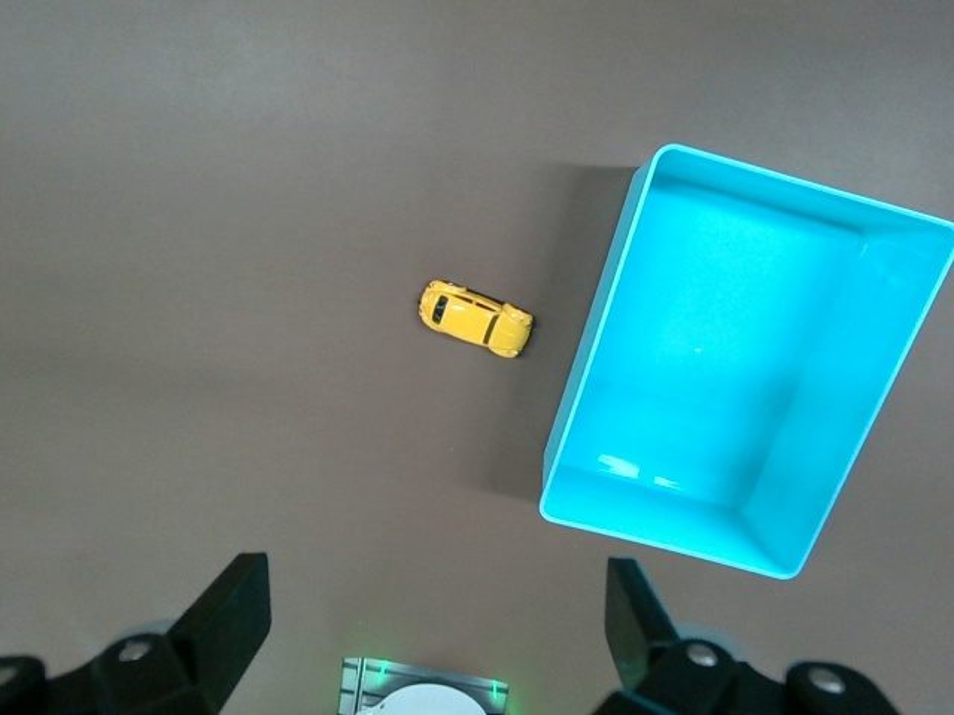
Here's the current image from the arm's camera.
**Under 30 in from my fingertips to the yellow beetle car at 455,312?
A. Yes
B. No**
A.

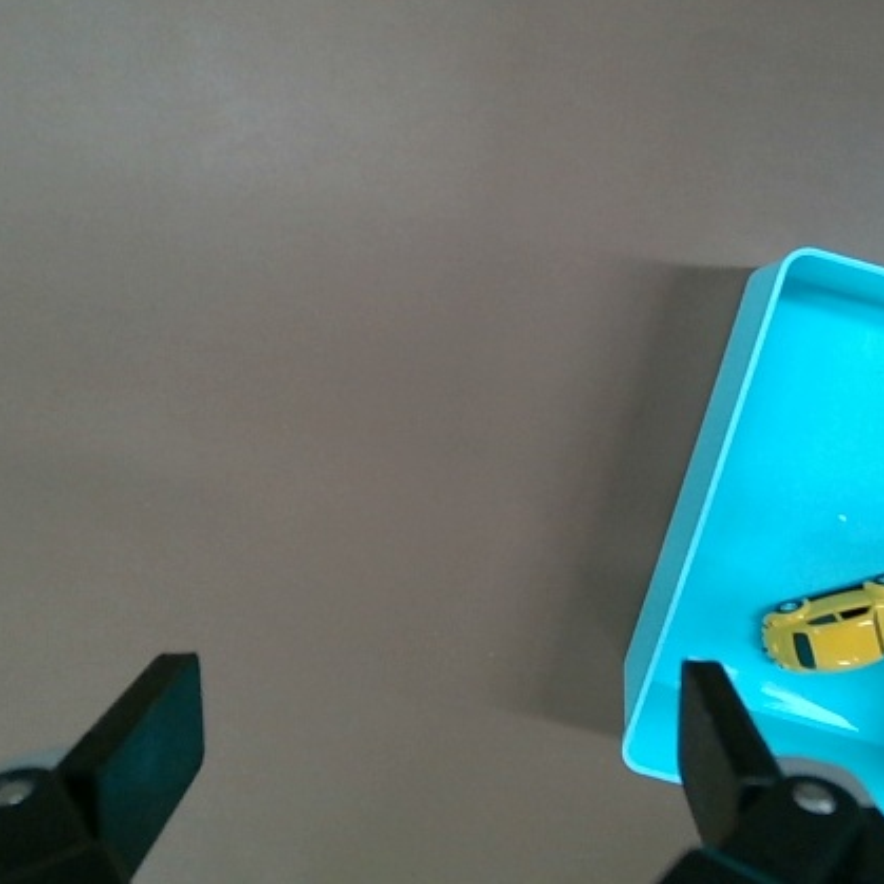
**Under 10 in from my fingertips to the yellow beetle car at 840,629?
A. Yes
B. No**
B.

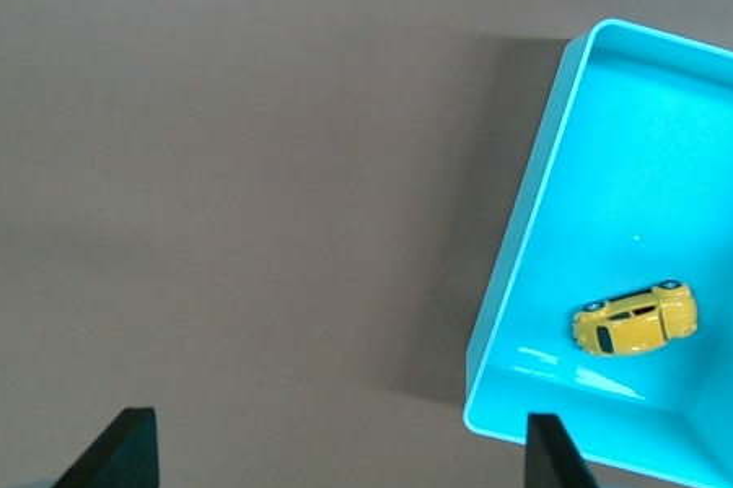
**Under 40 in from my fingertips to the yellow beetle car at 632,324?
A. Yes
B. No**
A.

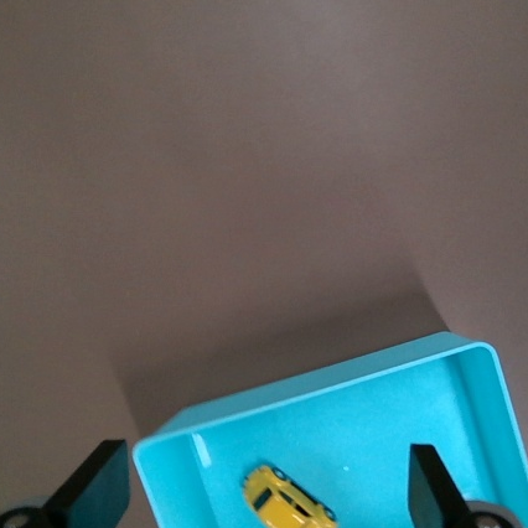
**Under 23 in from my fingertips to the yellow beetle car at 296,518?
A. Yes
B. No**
A.

